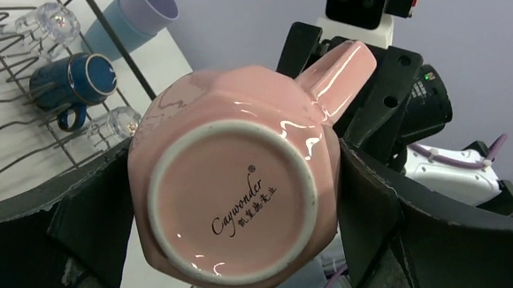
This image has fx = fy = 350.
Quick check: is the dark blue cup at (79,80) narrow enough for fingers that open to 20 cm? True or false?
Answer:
True.
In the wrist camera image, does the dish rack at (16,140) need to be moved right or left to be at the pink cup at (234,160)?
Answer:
right
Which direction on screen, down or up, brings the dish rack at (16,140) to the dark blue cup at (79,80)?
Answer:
up
